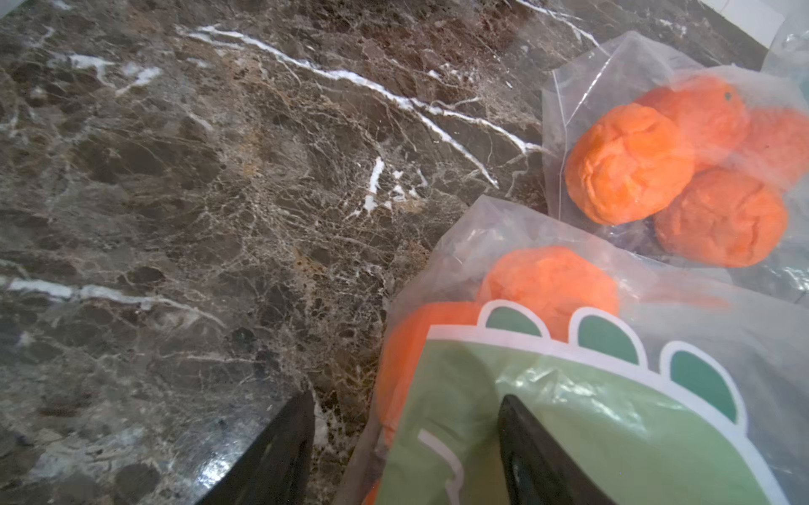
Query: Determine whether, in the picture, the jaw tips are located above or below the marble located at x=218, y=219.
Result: Below
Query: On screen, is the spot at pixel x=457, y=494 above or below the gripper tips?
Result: Below
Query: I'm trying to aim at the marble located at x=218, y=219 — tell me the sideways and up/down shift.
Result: 10 cm to the left, then 3 cm up
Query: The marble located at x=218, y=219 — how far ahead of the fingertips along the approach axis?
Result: About 9 cm
